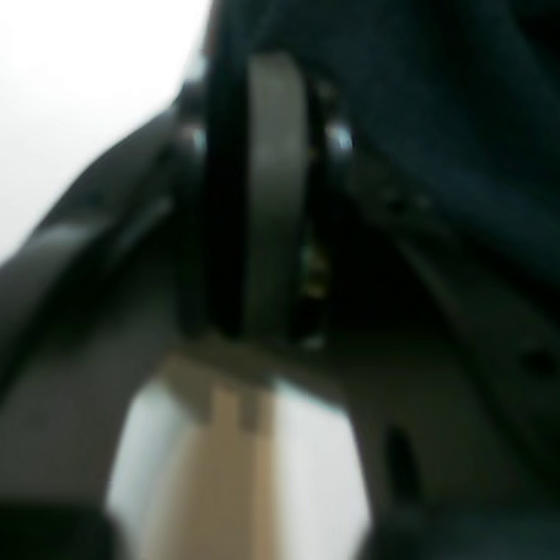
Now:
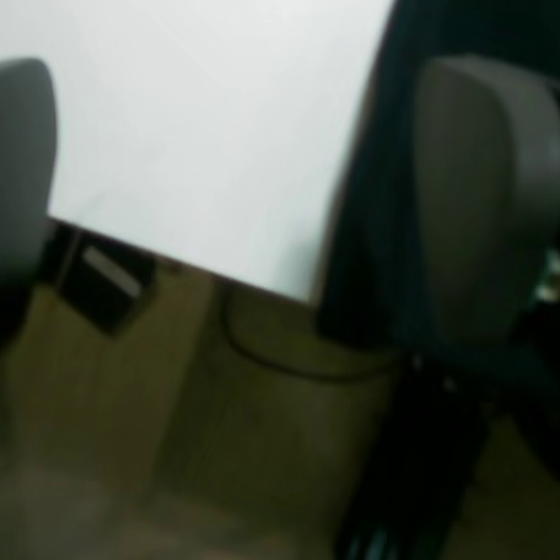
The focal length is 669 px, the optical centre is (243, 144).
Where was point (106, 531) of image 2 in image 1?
out of view
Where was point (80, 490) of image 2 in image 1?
out of view
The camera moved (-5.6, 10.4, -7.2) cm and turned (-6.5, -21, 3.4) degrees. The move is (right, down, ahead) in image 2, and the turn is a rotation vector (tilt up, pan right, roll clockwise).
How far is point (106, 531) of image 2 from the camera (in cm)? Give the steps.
Same point in image 1: out of view, so can't triangulate
Depth by eye: about 98.8 cm
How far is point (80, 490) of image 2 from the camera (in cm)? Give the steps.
Same point in image 1: out of view, so can't triangulate
Depth by eye: about 99.3 cm
